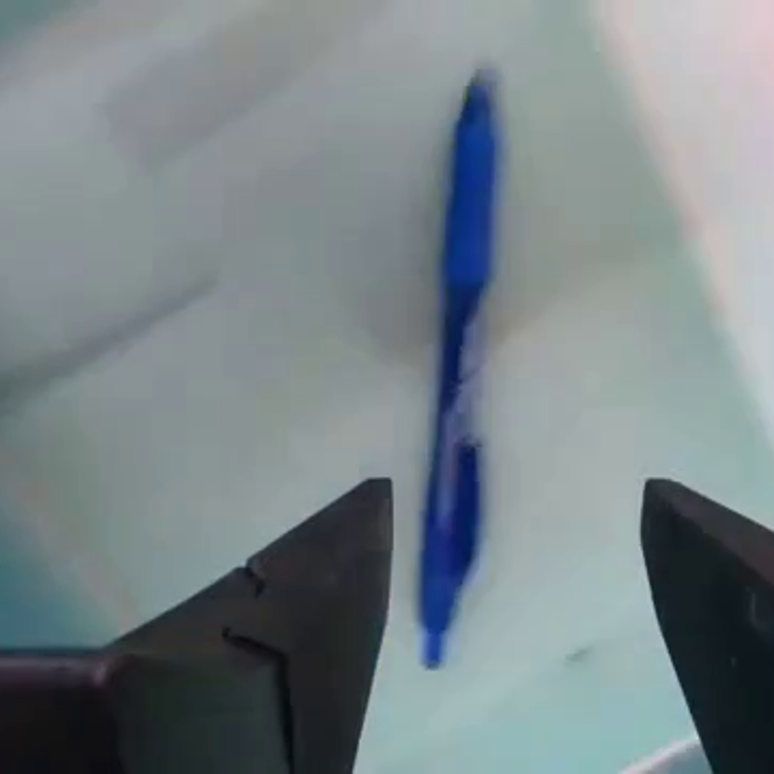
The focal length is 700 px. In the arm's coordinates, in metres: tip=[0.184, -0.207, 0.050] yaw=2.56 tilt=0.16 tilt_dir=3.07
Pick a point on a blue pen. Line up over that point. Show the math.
Blue pen: at (461, 368)
Going straight down, the gripper lands at: (473, 405)
Gap right in the image ~ -0.003 m
Gap up in the image ~ 0.009 m
Image right, in the arm's axes = (cos(yaw), sin(yaw)) = (cos(2.56), sin(2.56)) = (-0.836, 0.549)
Image up, in the arm's axes = (-sin(yaw), cos(yaw)) = (-0.549, -0.836)
Move = gap right * image right + gap up * image up = -0.003 * (-0.836, 0.549) + 0.009 * (-0.549, -0.836) = (-0.002, -0.009) m
New position = tip + move = (0.184, -0.207) + (-0.002, -0.009) = (0.182, -0.216) m
Length of the move = sqrt((-0.002)**2 + (-0.009)**2) = 0.009 m
Lined up already (within 0.02 m)? 0.009 < 0.02, so yes
